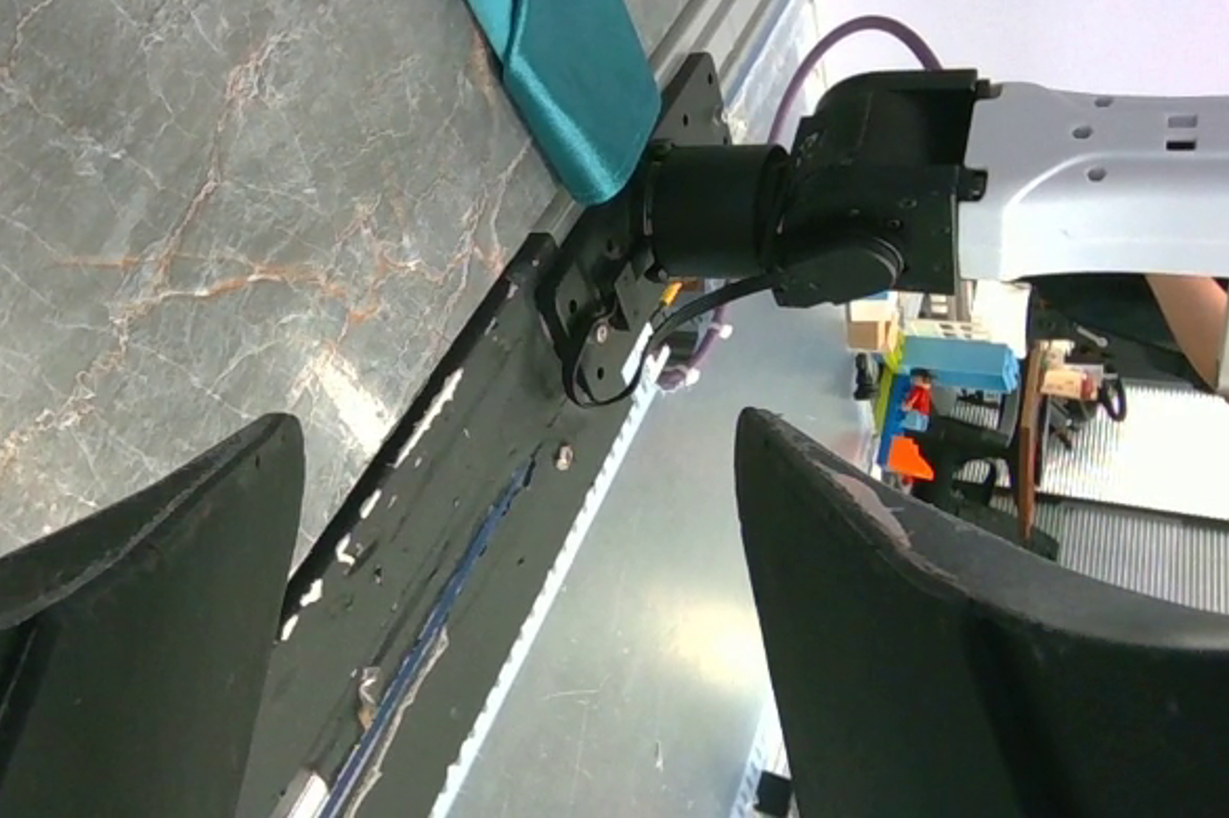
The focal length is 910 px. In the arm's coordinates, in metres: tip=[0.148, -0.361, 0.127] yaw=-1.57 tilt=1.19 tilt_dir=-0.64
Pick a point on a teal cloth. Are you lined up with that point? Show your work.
Teal cloth: at (558, 26)
Where the gripper would land if lowered vertically: (105, 384)
Offset right in the picture ≈ 0.174 m
Offset up in the picture ≈ 0.120 m
Picture right, in the arm's axes = (cos(yaw), sin(yaw)) = (cos(-1.57), sin(-1.57)) = (0.001, -1.000)
Picture up, in the arm's axes = (-sin(yaw), cos(yaw)) = (1.000, 0.001)
Move = offset right × picture right + offset up × picture up = 0.174 × (0.001, -1.000) + 0.120 × (1.000, 0.001) = (0.120, -0.174) m
Target = tip + move = (0.148, -0.361) + (0.120, -0.174) = (0.268, -0.535) m
Distance to move = √(0.120² + (-0.174)²) = 0.211 m
Lined up (within 0.02 m)? 0.211 ≥ 0.02, so no
